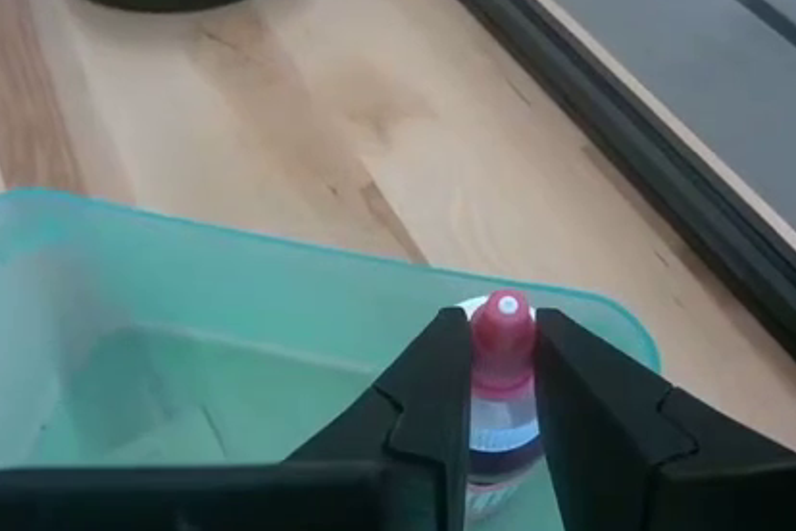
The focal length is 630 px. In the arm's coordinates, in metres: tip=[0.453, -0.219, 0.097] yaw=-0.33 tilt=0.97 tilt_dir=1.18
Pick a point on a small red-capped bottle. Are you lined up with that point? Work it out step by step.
Small red-capped bottle: at (500, 337)
Going straight down, the gripper lands at: (499, 330)
Gap right in the picture ≈ -0.002 m
Gap up in the picture ≈ -0.005 m
Picture right, in the arm's axes = (cos(yaw), sin(yaw)) = (cos(-0.33), sin(-0.33)) = (0.946, -0.324)
Picture up, in the arm's axes = (-sin(yaw), cos(yaw)) = (0.324, 0.946)
Move = gap right × picture right + gap up × picture up = -0.002 × (0.946, -0.324) + (-0.005) × (0.324, 0.946) = (-0.004, -0.004) m
Goal = tip + move = (0.453, -0.219) + (-0.004, -0.004) = (0.449, -0.223) m
Length of the move = √((-0.004)² + (-0.004)²) = 0.006 m
Lined up (within 0.02 m)? 0.006 < 0.02, so yes
